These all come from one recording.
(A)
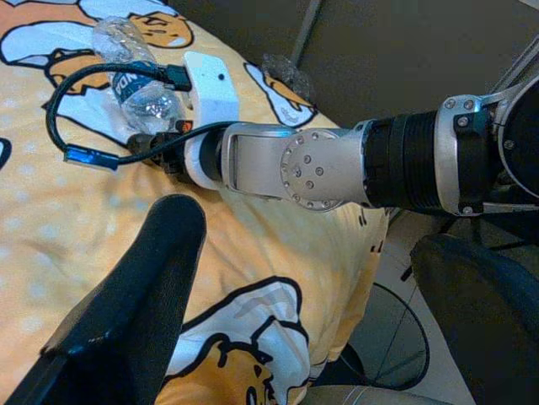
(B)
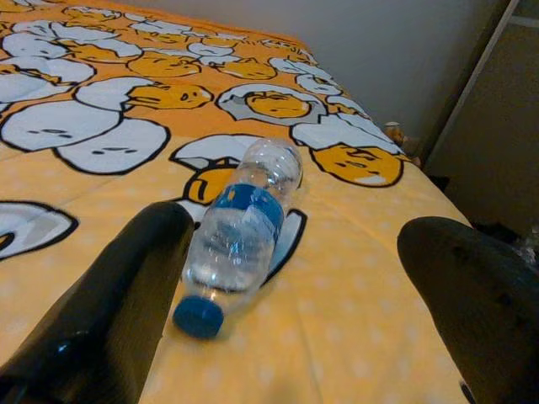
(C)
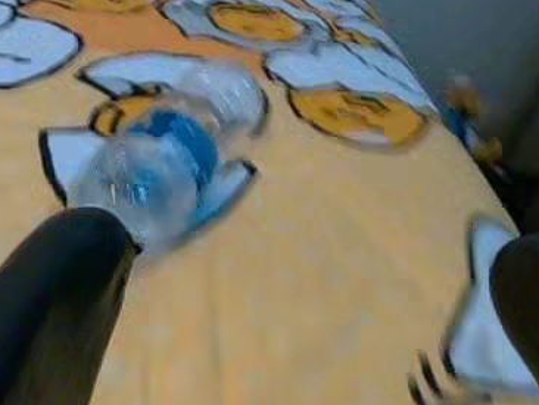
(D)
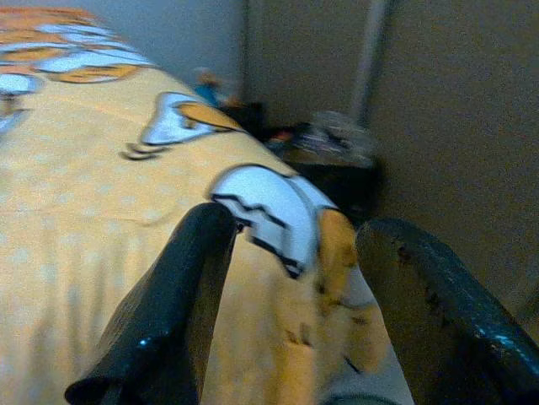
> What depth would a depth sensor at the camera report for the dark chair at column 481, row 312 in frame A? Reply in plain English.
The dark chair at column 481, row 312 in frame A is at a depth of 3.1 in.
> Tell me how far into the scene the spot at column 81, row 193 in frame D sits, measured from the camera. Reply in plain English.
In camera coordinates, the spot at column 81, row 193 in frame D has a depth of 11.7 in.
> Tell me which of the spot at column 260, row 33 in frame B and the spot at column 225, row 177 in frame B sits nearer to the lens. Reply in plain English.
In the comparison between the spot at column 260, row 33 in frame B and the spot at column 225, row 177 in frame B, the closer to the camera is the spot at column 225, row 177 in frame B.
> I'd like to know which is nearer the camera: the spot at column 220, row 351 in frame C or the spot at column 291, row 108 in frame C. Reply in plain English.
Of the spot at column 220, row 351 in frame C and the spot at column 291, row 108 in frame C, the shallower in depth is the spot at column 220, row 351 in frame C.
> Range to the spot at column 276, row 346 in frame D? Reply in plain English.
As far as I can tell, the spot at column 276, row 346 in frame D is 13.0 in from the camera.
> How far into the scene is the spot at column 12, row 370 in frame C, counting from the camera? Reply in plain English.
The spot at column 12, row 370 in frame C has a depth from the camera of 2.4 in.
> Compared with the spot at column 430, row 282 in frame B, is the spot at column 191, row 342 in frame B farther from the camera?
yes
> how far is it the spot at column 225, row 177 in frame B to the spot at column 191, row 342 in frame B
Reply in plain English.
The distance from the spot at column 225, row 177 in frame B to the spot at column 191, row 342 in frame B is 7.4 in.
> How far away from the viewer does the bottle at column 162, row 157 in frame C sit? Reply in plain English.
The z-distance from the camera to the bottle at column 162, row 157 in frame C is 12.6 in.
